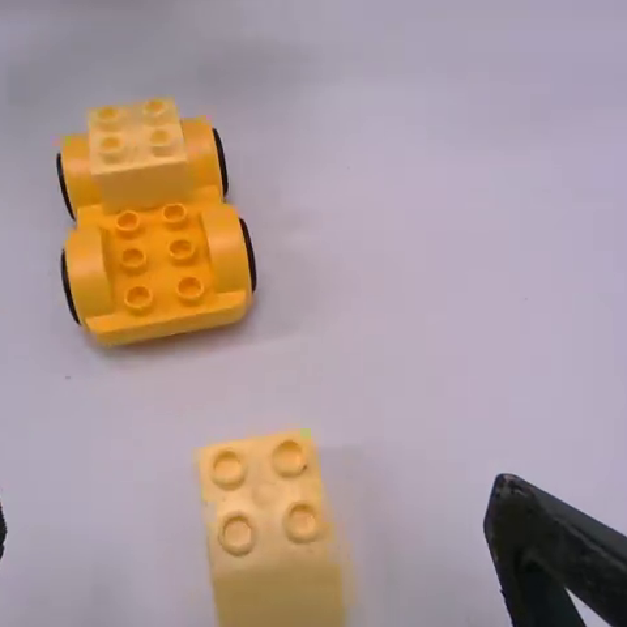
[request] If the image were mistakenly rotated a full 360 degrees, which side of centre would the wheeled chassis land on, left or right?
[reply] Left.
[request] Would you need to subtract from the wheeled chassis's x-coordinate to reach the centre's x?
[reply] No.
